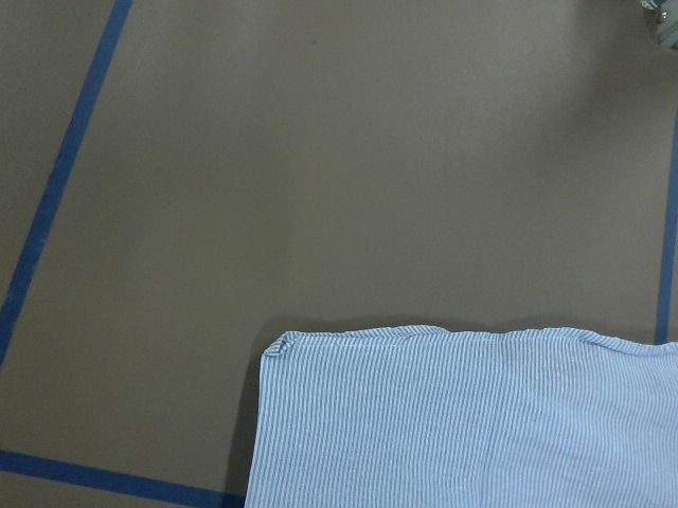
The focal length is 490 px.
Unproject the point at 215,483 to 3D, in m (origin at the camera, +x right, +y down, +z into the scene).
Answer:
(-0.068, 0.124, 0.269)

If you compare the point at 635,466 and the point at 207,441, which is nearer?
the point at 207,441

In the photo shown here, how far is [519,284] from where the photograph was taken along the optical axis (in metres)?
0.321

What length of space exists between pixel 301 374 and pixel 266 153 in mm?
135

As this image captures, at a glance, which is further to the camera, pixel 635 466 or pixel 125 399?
pixel 635 466

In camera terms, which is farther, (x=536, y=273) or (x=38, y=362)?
(x=536, y=273)

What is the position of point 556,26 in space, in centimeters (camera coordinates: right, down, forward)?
(15.9, -16.9, 36.1)

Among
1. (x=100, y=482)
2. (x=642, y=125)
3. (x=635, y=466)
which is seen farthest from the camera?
(x=642, y=125)

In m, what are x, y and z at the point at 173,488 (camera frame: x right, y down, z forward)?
(-0.090, 0.125, 0.265)

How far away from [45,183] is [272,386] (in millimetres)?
172

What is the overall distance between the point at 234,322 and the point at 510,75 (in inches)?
9.95

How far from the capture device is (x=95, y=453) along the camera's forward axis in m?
0.261

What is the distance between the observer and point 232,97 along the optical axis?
30.7cm

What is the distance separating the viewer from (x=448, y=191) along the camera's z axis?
12.72 inches

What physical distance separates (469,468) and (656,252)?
201mm

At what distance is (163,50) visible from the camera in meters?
0.304

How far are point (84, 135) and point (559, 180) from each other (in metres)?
0.305

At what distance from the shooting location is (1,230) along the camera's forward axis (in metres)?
0.270

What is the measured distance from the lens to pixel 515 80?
347mm

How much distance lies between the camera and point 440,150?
327 mm

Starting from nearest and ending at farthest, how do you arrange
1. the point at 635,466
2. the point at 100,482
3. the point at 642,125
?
1. the point at 100,482
2. the point at 635,466
3. the point at 642,125

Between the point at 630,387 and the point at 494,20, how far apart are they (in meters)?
0.266

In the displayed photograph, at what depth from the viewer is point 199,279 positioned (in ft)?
0.935
